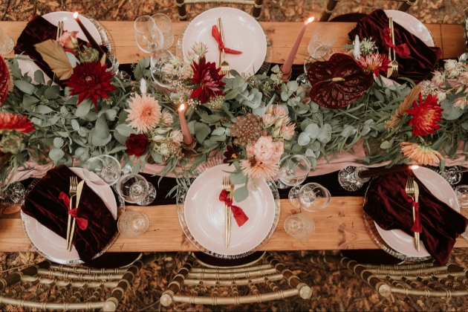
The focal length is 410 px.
Tip to tip, the gold fork at (71, 195) measures about 19.5 cm.
Based on the photo, the length of the gold knife at (74, 221) is estimated at 19.9 cm.
The white dinner plate at (56, 241) is approximately 27.2 cm in width.
